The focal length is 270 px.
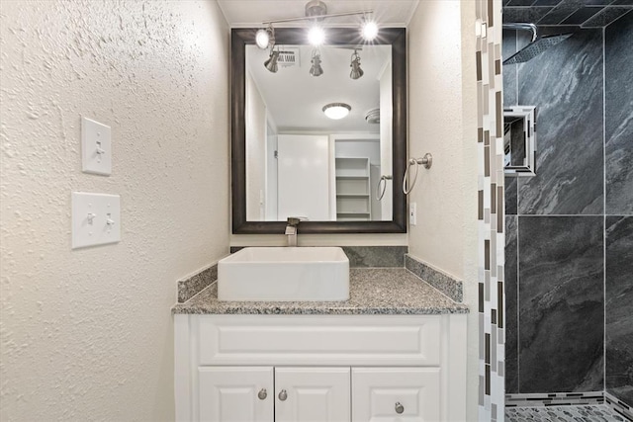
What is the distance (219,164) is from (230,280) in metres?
0.61

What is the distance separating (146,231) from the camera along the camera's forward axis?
75 cm

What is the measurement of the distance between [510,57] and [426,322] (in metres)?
1.44

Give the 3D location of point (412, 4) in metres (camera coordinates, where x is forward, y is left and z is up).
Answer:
(1.31, -0.47, 1.00)

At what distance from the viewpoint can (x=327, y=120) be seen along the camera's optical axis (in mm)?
1497

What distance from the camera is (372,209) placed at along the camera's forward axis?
147cm

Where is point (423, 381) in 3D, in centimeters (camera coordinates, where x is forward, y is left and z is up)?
(92, -37, -58)

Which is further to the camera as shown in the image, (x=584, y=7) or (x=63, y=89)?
(x=584, y=7)

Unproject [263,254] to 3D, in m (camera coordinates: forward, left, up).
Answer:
(1.39, 0.27, -0.22)

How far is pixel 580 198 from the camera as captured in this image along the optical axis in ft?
5.05

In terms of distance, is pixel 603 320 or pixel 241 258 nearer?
pixel 241 258

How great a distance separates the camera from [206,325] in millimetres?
926

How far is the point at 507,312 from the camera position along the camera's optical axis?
5.09 ft

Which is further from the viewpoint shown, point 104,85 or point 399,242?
point 399,242

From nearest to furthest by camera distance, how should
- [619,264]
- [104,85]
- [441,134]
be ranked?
1. [104,85]
2. [441,134]
3. [619,264]

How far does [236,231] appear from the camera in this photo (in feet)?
4.79

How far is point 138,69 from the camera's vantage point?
0.72 meters

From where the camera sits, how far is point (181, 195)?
3.11 feet

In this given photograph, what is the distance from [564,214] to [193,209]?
195 cm

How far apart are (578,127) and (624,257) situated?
762 mm

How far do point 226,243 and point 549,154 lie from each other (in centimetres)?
187

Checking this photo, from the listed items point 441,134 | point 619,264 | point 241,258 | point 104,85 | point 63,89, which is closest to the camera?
point 63,89

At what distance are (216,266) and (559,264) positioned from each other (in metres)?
1.87
